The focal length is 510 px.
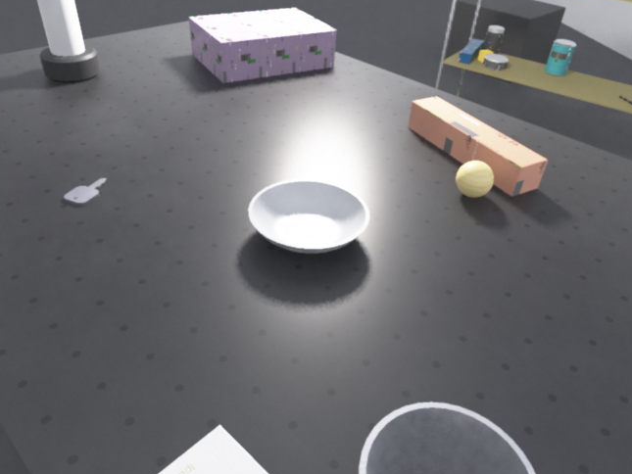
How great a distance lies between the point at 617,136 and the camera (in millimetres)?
2170

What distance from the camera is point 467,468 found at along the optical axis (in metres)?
0.261

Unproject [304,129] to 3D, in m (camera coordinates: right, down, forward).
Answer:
(-0.016, -0.143, 0.680)

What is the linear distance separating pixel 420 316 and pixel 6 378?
30.7 cm

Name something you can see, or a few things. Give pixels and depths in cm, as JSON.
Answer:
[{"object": "box", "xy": [477, 144], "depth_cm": 59.8}, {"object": "key", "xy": [84, 193], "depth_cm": 52.8}, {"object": "ball", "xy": [474, 178], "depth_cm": 54.2}]

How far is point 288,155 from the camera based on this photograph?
2.042ft

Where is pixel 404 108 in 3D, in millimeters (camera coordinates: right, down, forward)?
(131, -192, 756)

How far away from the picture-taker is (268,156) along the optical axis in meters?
0.618

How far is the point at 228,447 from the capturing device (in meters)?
0.247

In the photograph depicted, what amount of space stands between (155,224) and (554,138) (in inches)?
21.31

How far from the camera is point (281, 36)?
798 millimetres

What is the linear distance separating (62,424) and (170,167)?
32.5 centimetres

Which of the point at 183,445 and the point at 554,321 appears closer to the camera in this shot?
the point at 183,445

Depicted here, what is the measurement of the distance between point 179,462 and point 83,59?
689mm

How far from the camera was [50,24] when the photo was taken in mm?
723

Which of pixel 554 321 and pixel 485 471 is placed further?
pixel 554 321

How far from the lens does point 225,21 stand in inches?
33.22

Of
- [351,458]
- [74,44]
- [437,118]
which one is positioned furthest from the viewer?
[74,44]
